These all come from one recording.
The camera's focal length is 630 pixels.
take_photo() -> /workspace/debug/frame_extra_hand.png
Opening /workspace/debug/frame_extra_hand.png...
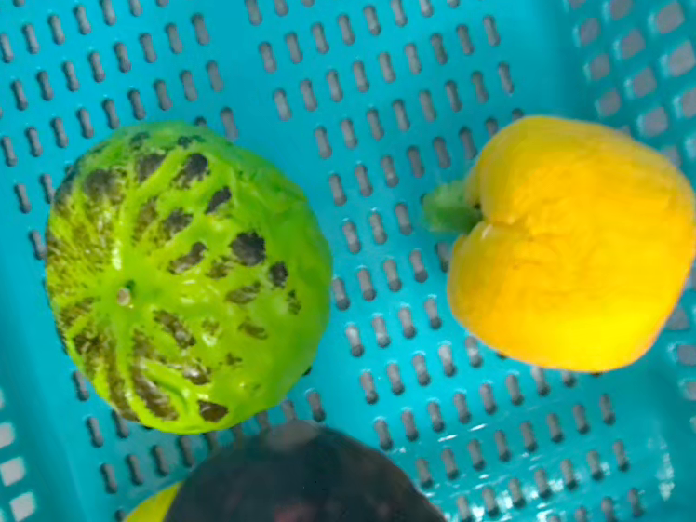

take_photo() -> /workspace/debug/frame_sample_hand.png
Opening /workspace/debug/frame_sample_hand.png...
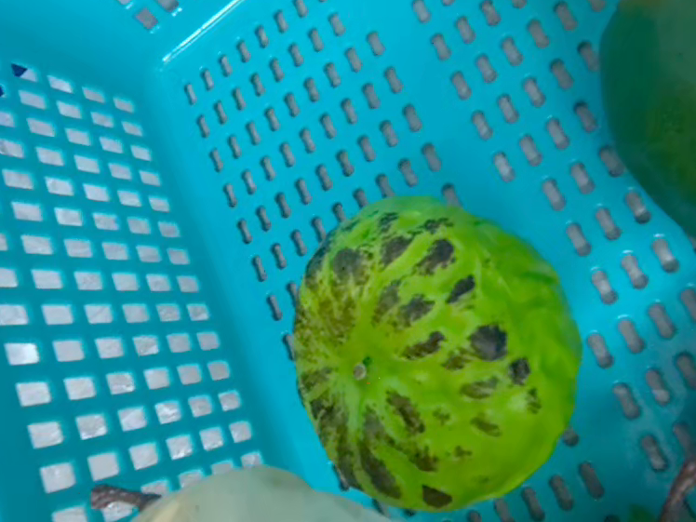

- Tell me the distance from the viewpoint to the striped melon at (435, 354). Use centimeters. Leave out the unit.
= 13.1
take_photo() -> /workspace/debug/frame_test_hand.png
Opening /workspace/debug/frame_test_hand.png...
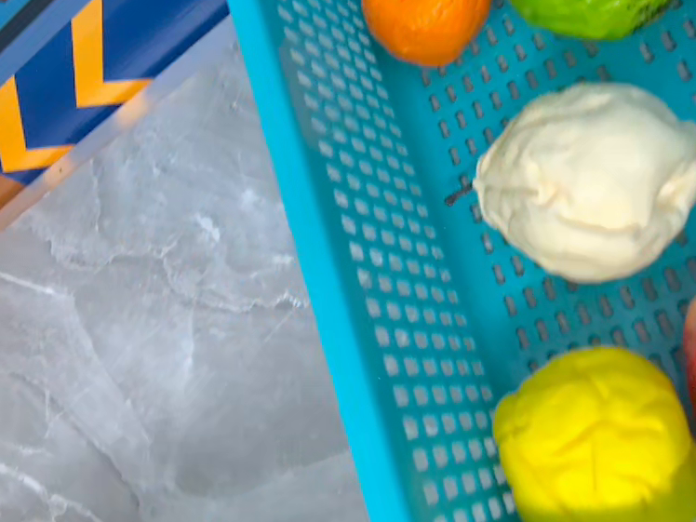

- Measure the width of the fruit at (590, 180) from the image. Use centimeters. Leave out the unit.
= 7.0
